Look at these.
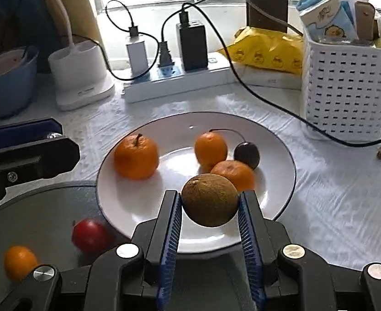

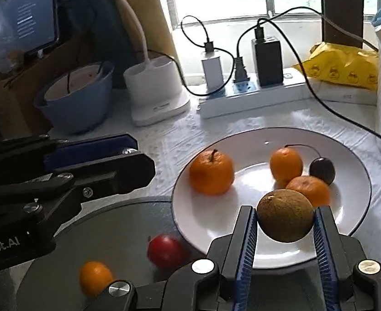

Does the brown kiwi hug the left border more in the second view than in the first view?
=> No.
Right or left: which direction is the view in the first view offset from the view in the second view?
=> Right.
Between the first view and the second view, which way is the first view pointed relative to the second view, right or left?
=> Right.
